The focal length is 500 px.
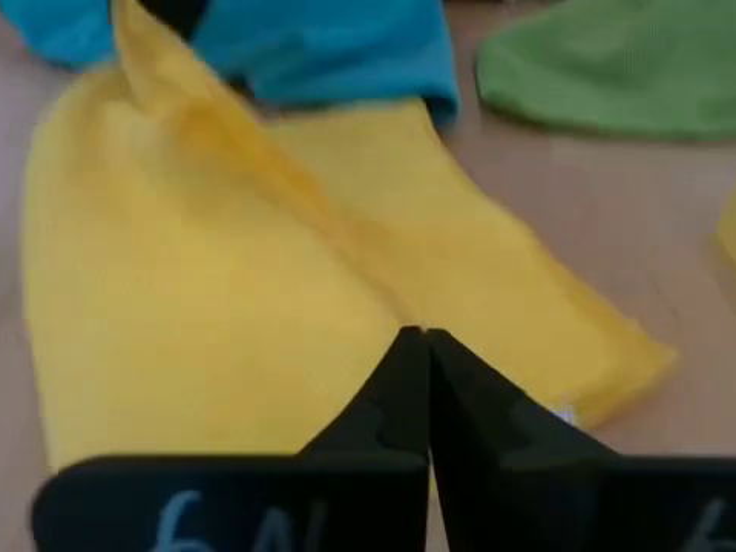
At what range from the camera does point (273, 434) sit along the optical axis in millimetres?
145

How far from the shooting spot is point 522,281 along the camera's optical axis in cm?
19.0

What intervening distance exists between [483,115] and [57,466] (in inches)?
10.15

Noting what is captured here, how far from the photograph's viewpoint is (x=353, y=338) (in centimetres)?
16.2

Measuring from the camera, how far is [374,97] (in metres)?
0.274

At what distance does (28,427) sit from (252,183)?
108 mm

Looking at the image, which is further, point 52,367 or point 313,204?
point 313,204

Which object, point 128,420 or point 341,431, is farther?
point 128,420

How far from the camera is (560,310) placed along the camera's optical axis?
182 mm

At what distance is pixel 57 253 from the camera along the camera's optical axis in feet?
0.580

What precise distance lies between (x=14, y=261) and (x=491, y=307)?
183 mm

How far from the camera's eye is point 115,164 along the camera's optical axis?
7.65 inches

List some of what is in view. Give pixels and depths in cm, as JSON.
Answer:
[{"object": "yellow towel", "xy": [270, 292], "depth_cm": 17.1}]

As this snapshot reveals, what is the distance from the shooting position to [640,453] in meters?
0.153

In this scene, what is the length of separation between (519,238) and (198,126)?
0.439ft

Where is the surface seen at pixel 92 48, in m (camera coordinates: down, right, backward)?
(-0.132, -0.159, -0.288)

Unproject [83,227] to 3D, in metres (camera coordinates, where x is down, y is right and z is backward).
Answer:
(-0.018, -0.103, -0.182)

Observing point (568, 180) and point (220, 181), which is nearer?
point (220, 181)
